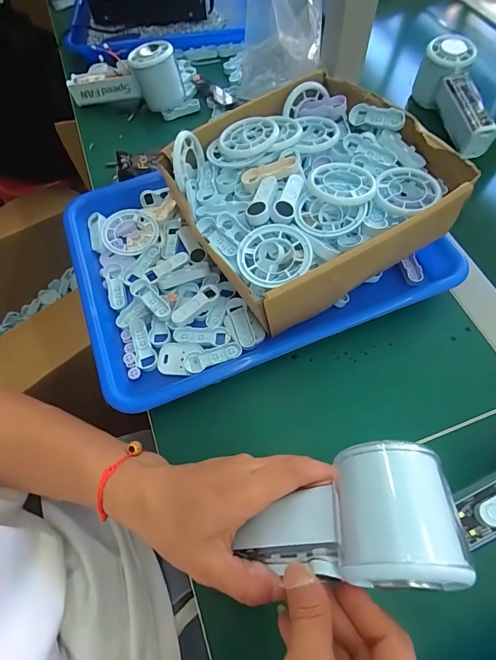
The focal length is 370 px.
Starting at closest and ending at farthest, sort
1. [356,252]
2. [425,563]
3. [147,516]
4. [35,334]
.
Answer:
[425,563] < [147,516] < [356,252] < [35,334]

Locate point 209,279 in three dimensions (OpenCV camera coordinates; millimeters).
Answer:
(-37, -49, 353)

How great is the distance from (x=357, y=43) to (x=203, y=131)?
0.222 metres

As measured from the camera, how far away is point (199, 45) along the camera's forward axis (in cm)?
53.3

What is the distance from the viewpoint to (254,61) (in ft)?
1.383

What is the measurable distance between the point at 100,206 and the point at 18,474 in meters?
0.270

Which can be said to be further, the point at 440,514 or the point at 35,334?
the point at 35,334

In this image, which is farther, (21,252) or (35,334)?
(21,252)

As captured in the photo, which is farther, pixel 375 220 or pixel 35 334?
pixel 35 334

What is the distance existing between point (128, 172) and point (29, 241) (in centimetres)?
43.8

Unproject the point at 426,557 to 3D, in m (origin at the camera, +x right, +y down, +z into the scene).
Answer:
(0.074, 0.094, 0.152)

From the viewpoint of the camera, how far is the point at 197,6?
0.551m

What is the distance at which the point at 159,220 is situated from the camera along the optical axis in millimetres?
389

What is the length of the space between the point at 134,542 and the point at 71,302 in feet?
1.452

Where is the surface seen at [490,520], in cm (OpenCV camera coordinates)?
(14.7, 11.6, 22.3)

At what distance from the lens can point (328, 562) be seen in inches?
7.46

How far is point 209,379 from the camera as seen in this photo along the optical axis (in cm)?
29.2

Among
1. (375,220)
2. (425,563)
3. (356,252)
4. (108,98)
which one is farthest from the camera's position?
(108,98)

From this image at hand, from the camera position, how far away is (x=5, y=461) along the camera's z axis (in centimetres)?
26.9

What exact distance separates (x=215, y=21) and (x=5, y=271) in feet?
1.947

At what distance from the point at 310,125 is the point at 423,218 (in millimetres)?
161

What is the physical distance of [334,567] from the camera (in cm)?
18.7

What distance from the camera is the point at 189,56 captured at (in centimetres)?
53.9
